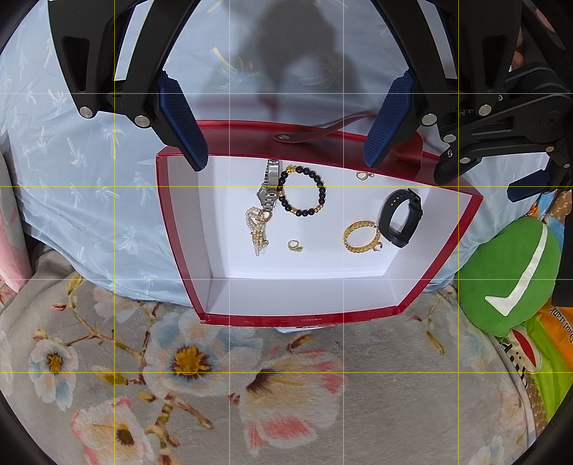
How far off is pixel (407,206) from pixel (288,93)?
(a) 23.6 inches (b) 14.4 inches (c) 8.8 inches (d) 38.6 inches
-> c
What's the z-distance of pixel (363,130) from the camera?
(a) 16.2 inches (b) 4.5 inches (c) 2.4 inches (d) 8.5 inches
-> d
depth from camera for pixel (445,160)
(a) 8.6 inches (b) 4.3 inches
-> b
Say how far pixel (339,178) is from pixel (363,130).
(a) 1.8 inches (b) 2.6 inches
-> b
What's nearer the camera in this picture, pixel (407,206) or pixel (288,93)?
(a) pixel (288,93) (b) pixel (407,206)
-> a
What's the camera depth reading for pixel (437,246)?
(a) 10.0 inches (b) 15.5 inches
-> a
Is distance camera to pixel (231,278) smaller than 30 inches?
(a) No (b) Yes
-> b
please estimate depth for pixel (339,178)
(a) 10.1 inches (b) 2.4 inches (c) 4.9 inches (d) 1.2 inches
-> a
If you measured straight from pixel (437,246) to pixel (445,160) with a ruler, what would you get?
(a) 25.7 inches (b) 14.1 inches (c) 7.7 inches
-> c
